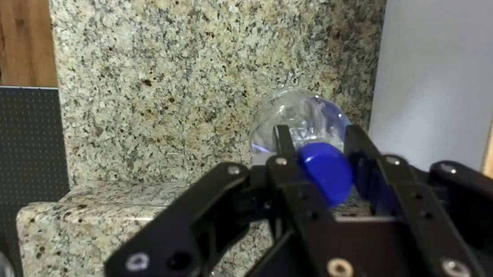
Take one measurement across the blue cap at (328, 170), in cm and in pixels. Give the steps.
True size ≈ 3.1 cm
Opposite edges: (307, 143), (348, 196)
Apparent size = √((348 − 307)² + (196 − 143)²) = 67 px
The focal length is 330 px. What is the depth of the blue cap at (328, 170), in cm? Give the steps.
Depth = focal length × true size / apparent size = 330 × 3.1 / 67 = 15.3 cm
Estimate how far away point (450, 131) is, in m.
0.270
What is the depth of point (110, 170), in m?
0.502
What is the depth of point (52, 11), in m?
0.443
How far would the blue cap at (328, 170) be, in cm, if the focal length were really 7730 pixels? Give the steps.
Depth = focal length × true size / apparent size = 7730 × 3.1 / 67 = 357.7 cm
